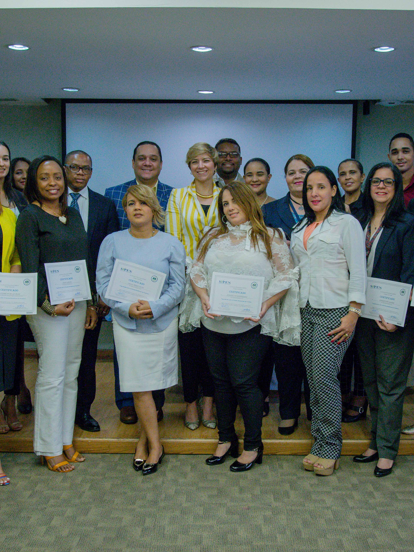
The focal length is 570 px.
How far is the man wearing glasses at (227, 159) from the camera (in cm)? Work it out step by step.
Edge pixels: (221, 139), (223, 186)
True size ≈ 31.7 cm
Size in the image = √((223 - 221)² + (186 - 139)²) = 47 px
Distance from the camera = focal length · true size / size in the image = 570 · 31.7 / 47 = 384.4 cm
